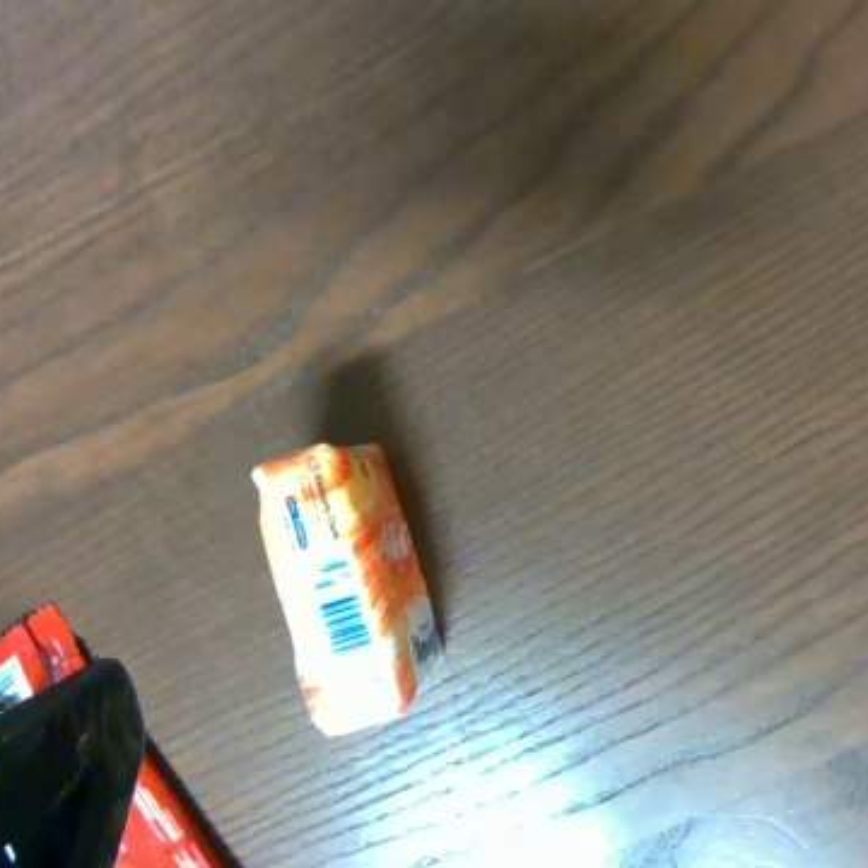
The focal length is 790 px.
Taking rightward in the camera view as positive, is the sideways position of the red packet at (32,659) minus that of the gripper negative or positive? Negative
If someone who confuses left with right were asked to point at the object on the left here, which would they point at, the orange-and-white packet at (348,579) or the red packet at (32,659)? The orange-and-white packet
